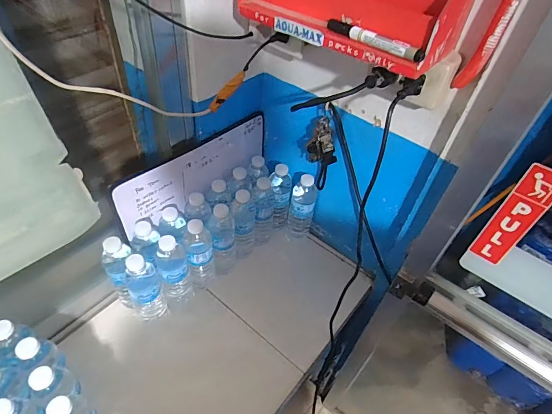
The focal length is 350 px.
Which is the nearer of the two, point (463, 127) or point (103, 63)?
point (463, 127)

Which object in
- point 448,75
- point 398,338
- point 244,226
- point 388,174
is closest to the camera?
point 448,75

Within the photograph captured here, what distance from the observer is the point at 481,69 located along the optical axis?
48.9cm

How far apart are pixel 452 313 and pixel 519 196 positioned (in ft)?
0.83

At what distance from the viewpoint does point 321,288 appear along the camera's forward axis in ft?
3.31

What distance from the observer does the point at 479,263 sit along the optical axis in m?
0.64

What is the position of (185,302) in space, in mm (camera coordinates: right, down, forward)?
(-208, 219, 811)

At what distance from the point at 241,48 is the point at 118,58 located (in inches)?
12.07

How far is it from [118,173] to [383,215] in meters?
0.68

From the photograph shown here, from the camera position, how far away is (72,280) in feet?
2.69

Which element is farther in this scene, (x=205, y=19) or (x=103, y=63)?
(x=103, y=63)

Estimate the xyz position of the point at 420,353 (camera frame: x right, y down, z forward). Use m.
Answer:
(0.726, 0.736, 1.776)

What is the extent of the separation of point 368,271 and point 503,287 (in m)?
0.32

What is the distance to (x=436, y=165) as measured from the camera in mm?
613

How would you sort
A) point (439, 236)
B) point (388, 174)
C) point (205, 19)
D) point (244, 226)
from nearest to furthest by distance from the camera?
point (205, 19)
point (439, 236)
point (388, 174)
point (244, 226)

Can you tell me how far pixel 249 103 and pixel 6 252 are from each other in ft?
1.73

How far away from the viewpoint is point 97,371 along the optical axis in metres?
0.69

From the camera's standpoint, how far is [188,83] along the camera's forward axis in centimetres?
64.6

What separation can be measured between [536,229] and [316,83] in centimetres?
150.0

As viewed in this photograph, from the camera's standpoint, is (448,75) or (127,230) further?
(127,230)

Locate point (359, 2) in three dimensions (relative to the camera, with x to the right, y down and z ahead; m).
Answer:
(0.120, -0.296, 0.513)

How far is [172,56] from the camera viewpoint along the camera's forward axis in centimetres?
59.0

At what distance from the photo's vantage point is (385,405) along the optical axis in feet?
4.78
